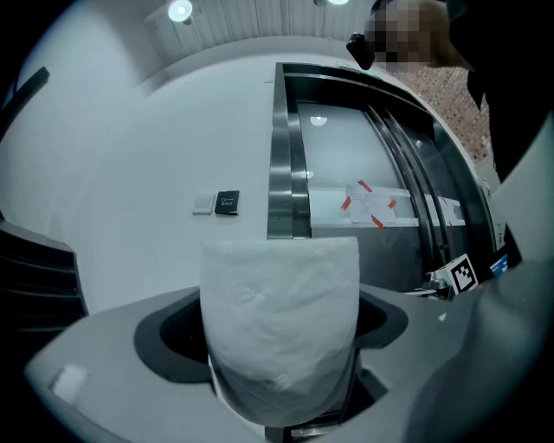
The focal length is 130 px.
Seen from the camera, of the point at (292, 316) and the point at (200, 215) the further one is the point at (200, 215).
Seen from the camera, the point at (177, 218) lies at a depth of 45.1 cm.
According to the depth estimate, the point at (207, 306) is 6.9 cm from the camera.
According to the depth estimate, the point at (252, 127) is 57.8 cm from the camera.
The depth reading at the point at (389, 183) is 65.7 cm.
